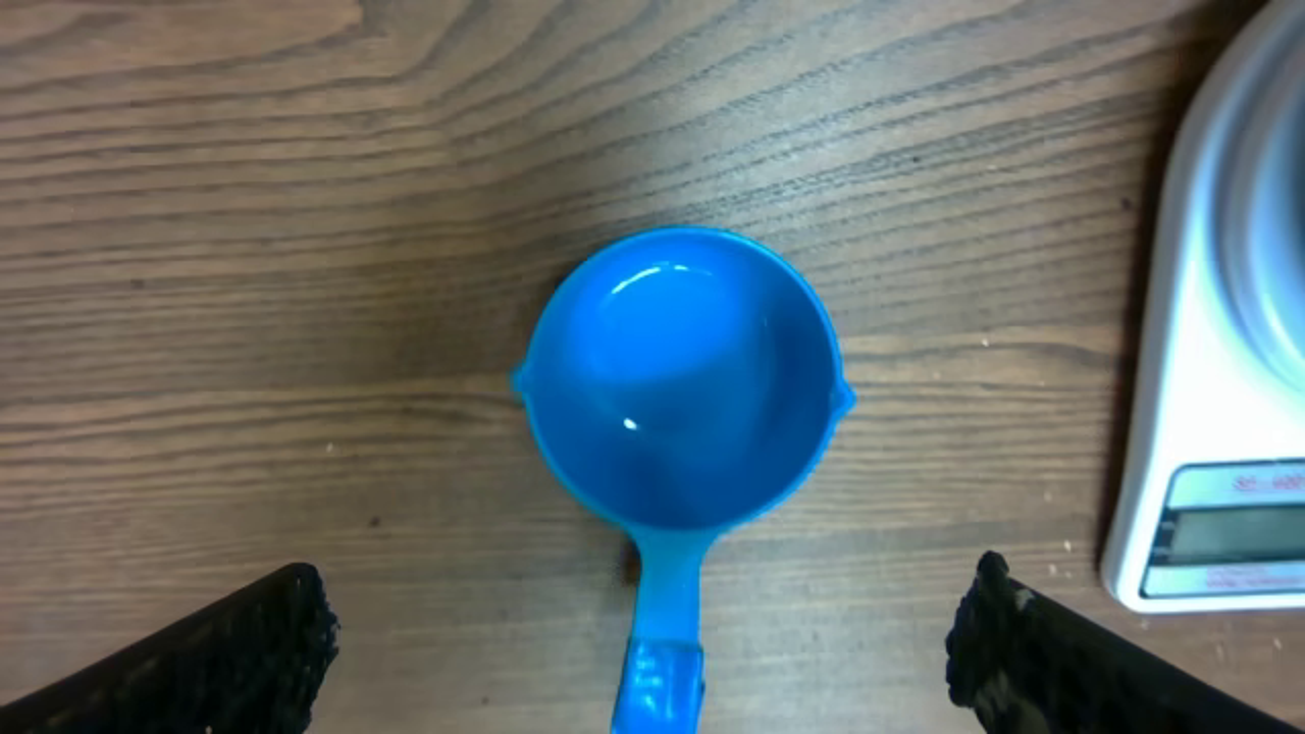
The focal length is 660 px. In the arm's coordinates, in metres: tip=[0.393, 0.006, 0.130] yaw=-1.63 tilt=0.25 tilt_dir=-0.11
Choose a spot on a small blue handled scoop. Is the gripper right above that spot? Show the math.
Small blue handled scoop: pixel (682, 386)
Going straight down, the gripper lands at: (646, 387)
Error right in the image ~ 0.013 m
Error up in the image ~ 0.001 m
Image right, in the arm's axes = (cos(yaw), sin(yaw)) = (cos(-1.63), sin(-1.63)) = (-0.059, -0.998)
Image up, in the arm's axes = (-sin(yaw), cos(yaw)) = (0.998, -0.059)
Move = error right * image right + error up * image up = 0.013 * (-0.059, -0.998) + 0.001 * (0.998, -0.059) = (0.000, -0.013) m
Goal = tip + move = (0.393, 0.006) + (0.000, -0.013) = (0.393, -0.007) m
Length of the move = sqrt(0.000**2 + (-0.013)**2) = 0.013 m
Lined up (within 0.02 m)? 0.013 < 0.02, so yes
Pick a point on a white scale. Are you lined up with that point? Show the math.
White scale: pixel (1208, 531)
Going straight down, the gripper lands at: (646, 387)
Error right in the image ~ 0.195 m
Error up in the image ~ -0.047 m
Image right, in the arm's axes = (cos(yaw), sin(yaw)) = (cos(-1.63), sin(-1.63)) = (-0.059, -0.998)
Image up, in the arm's axes = (-sin(yaw), cos(yaw)) = (0.998, -0.059)
Move = error right * image right + error up * image up = 0.195 * (-0.059, -0.998) + (-0.047) * (0.998, -0.059) = (-0.058, -0.192) m
Goal = tip + move = (0.393, 0.006) + (-0.058, -0.192) = (0.335, -0.186) m
Length of the move = sqrt((-0.058)**2 + (-0.192)**2) = 0.201 m
Lined up (within 0.02 m)? 0.201 >= 0.02, so no
